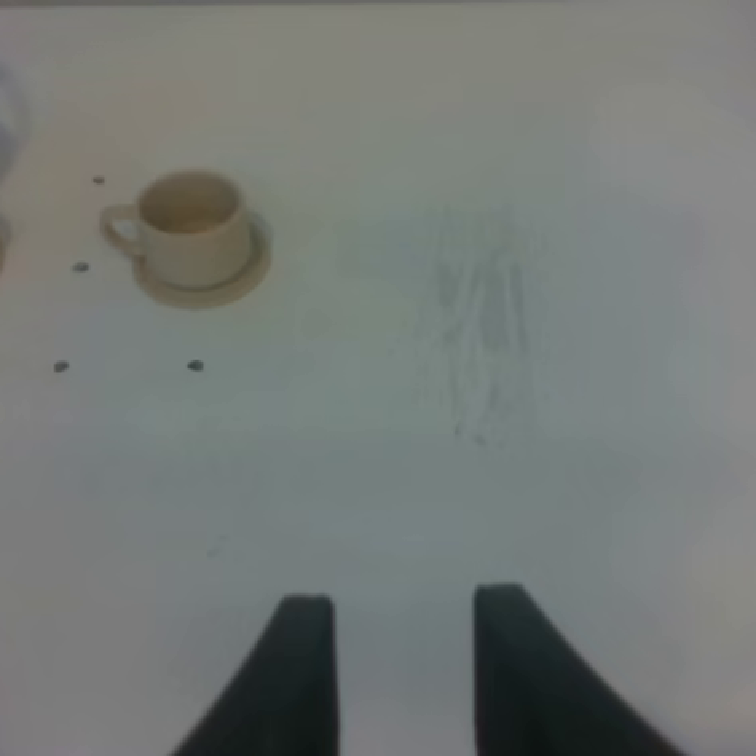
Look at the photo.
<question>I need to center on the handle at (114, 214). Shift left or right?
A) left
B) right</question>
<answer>A</answer>
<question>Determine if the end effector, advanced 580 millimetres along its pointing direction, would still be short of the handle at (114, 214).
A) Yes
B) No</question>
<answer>B</answer>
